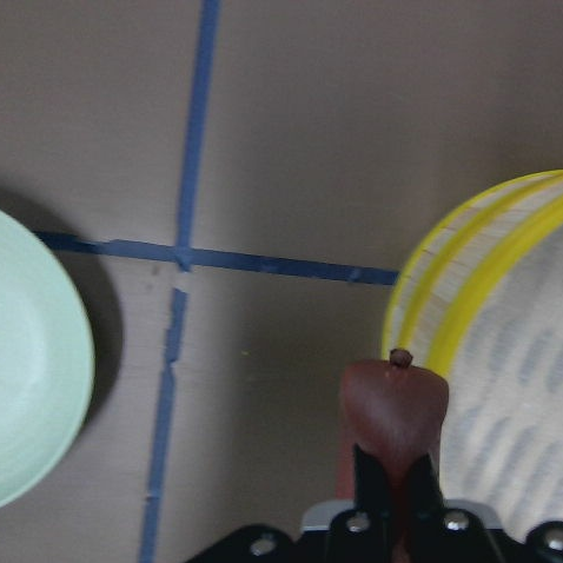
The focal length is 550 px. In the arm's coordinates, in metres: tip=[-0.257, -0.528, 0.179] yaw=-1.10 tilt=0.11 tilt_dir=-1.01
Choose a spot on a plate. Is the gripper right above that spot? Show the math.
Plate: at (30, 332)
Spot straight below the gripper: (338, 343)
Offset right in the picture ≈ -0.185 m
Offset up in the picture ≈ 0.015 m
Picture right, in the arm's axes = (cos(yaw), sin(yaw)) = (cos(-1.10), sin(-1.10)) = (0.454, -0.891)
Picture up, in the arm's axes = (-sin(yaw), cos(yaw)) = (0.891, 0.454)
Move = offset right · picture right + offset up · picture up = -0.185 · (0.454, -0.891) + 0.015 · (0.891, 0.454) = (-0.071, 0.172) m
New position = tip + move = (-0.257, -0.528) + (-0.071, 0.172) = (-0.328, -0.356) m
Length of the move = √((-0.071)² + 0.172²) = 0.186 m
Lined up (within 0.02 m)? 0.186 ≥ 0.02, so no
